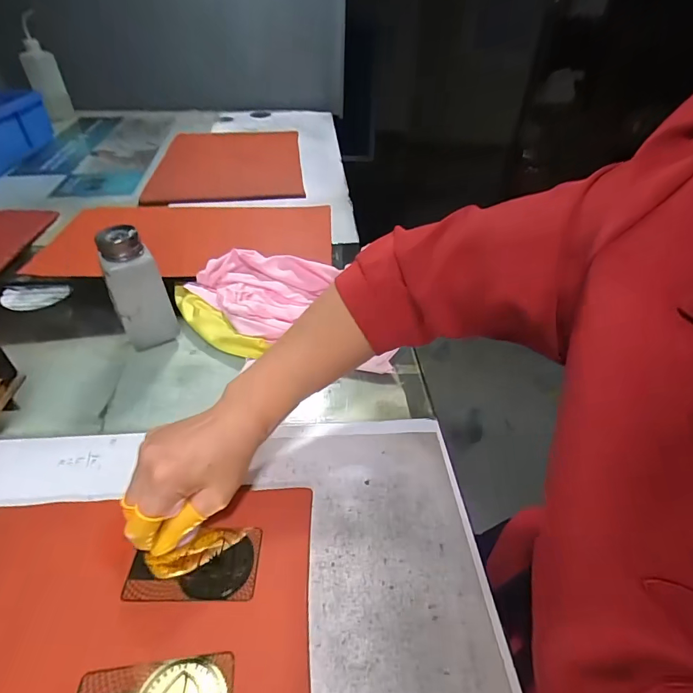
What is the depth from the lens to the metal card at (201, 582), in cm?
29.0
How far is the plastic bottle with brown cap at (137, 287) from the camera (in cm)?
44.0
